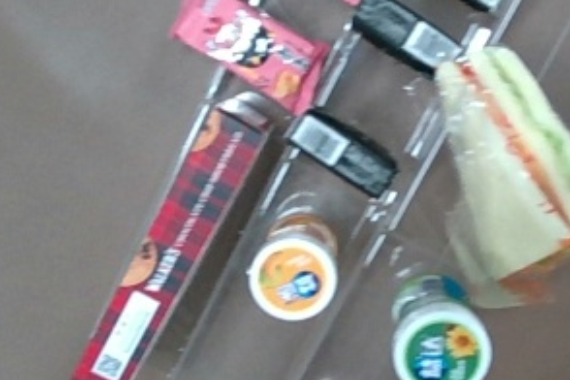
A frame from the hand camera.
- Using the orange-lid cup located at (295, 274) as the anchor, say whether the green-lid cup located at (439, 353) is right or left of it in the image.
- right
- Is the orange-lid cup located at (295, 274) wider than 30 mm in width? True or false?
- true
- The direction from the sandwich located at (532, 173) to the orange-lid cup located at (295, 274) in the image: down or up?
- down
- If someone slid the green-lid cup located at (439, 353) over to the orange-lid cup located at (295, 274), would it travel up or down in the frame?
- up
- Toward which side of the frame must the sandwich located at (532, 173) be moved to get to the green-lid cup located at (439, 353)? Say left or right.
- left
